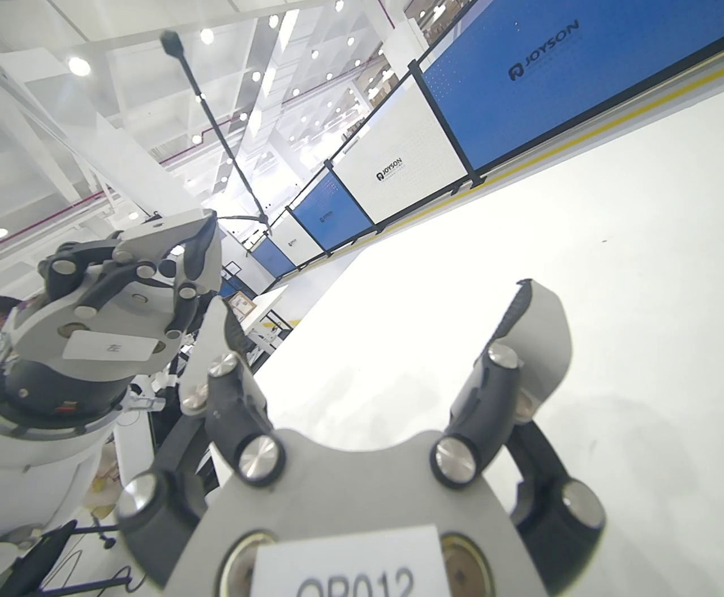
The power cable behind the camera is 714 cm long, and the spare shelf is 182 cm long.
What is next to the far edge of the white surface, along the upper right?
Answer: A row of blue and white partition panels is next to it.
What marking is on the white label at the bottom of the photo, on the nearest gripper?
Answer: Letters and digits in dark print
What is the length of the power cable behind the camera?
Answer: The power cable behind the camera is 714 cm long.
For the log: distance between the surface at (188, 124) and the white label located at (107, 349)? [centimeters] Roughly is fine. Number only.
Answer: 779
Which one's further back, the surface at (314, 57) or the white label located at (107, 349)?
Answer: surface at (314, 57)
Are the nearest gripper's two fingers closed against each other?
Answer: No, the two fingers are spread apart.
